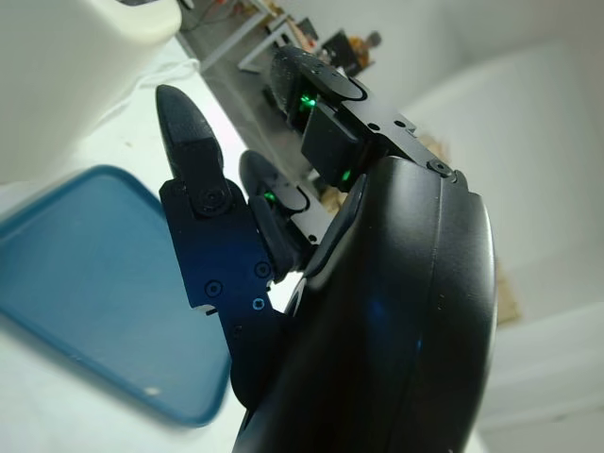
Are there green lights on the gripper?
Yes, small green lights.

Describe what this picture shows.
A black robotic gripper with several fingers and small green lights is held above a white surface with a blue tray on it, with a blurry room in the background.

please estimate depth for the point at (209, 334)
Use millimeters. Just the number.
310

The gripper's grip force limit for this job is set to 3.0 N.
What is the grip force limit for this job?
The grip force limit is 3.0 N.

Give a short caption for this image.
Black robot gripper near a blue tray

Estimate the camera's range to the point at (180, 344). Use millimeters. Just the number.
276

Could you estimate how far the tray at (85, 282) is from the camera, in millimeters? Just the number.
228

